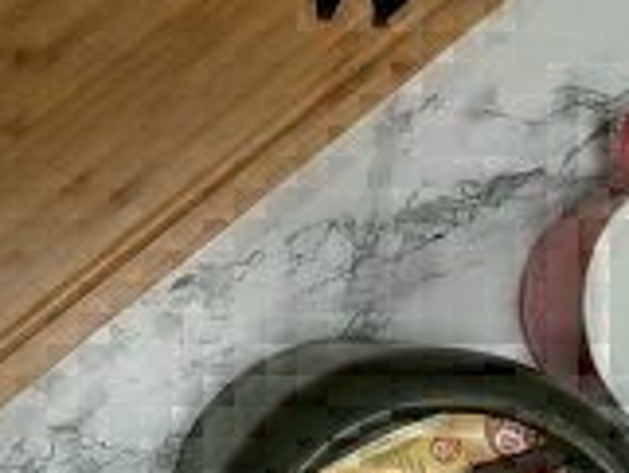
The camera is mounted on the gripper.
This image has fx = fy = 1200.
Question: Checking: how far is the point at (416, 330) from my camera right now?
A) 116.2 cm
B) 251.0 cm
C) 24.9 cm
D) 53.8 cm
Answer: D) 53.8 cm

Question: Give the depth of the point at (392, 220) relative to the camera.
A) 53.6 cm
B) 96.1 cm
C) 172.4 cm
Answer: A) 53.6 cm

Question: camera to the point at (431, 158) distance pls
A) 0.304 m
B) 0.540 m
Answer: B) 0.540 m

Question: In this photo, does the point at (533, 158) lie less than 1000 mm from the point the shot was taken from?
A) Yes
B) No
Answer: A) Yes

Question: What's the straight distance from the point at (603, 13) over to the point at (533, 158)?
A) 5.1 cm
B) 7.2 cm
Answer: B) 7.2 cm

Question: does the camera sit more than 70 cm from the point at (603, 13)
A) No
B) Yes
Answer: A) No

